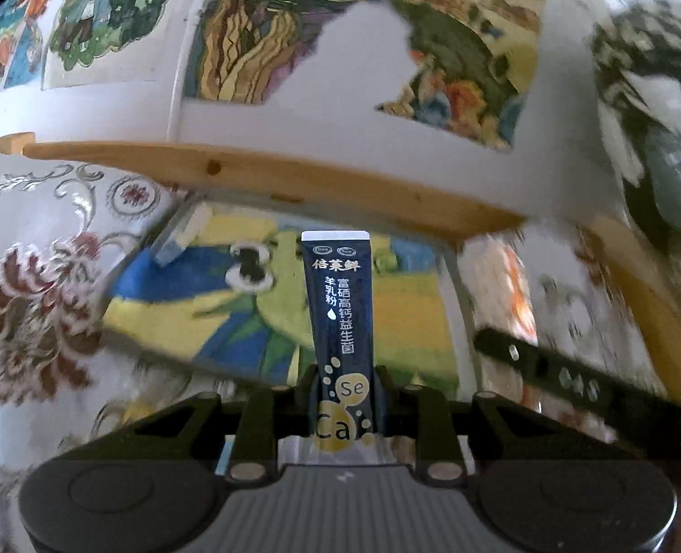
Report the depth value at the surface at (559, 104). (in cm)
44.6 centimetres

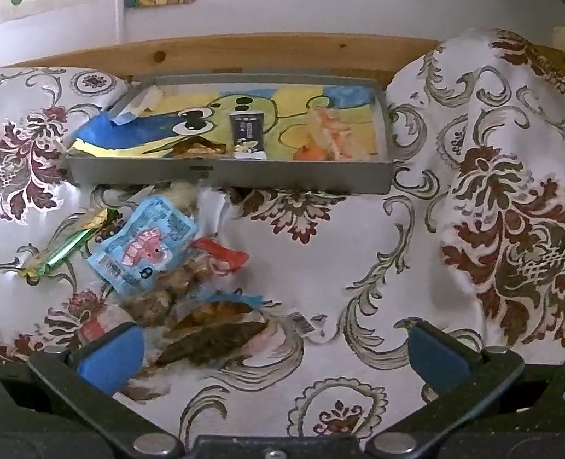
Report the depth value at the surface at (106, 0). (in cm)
59.6 centimetres

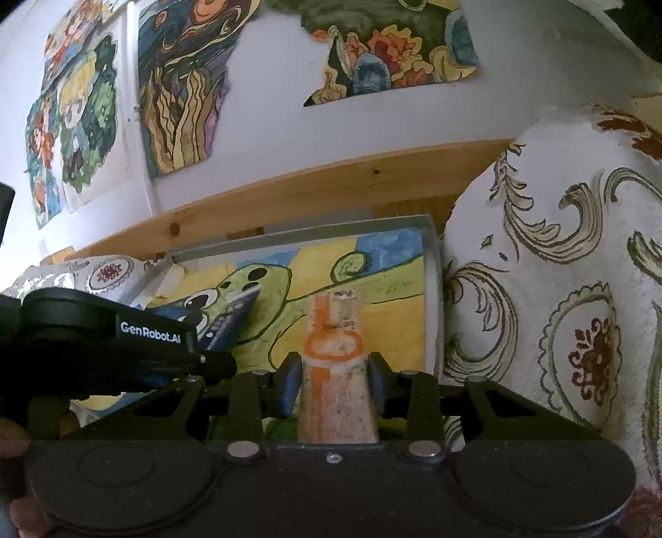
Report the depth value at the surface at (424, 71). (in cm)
31.4 centimetres

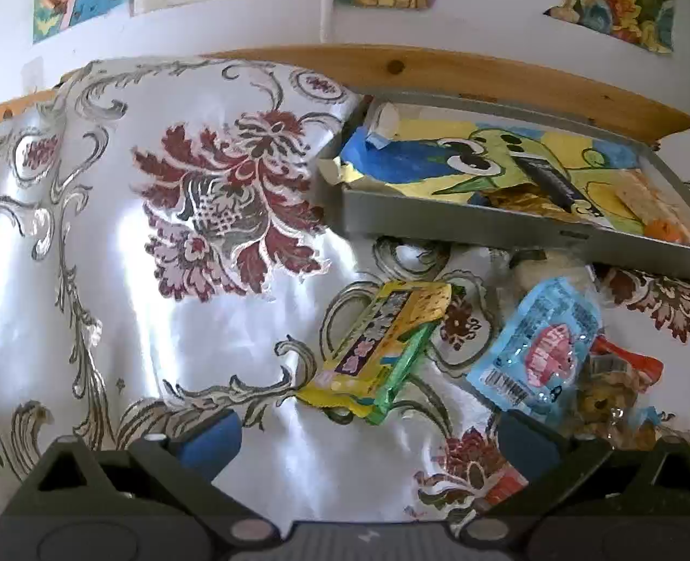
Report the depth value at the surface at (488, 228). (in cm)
26.6 centimetres

